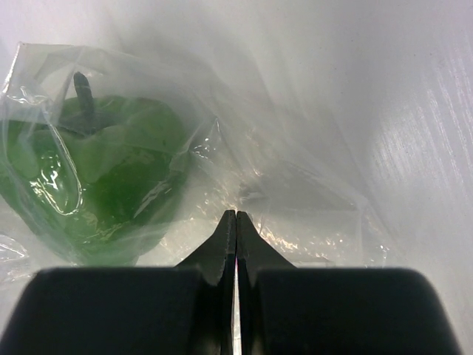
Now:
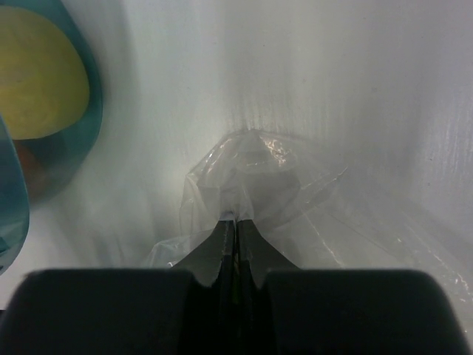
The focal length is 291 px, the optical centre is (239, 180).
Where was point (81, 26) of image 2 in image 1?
out of view
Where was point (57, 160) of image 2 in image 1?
out of view
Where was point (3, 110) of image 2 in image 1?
out of view
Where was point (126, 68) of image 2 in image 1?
out of view
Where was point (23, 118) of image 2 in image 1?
out of view
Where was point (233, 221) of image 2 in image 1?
on the gripper
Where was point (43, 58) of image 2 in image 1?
out of view
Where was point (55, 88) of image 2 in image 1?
out of view
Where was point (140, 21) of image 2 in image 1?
out of view
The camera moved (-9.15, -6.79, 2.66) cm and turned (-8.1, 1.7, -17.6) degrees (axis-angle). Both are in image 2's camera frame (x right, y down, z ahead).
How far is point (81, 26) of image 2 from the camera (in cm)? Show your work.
Same point in image 1: out of view, so can't triangulate
Depth ≈ 15.4 cm
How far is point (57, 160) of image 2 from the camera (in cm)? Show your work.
Same point in image 1: out of view, so can't triangulate
Depth ≈ 19.8 cm
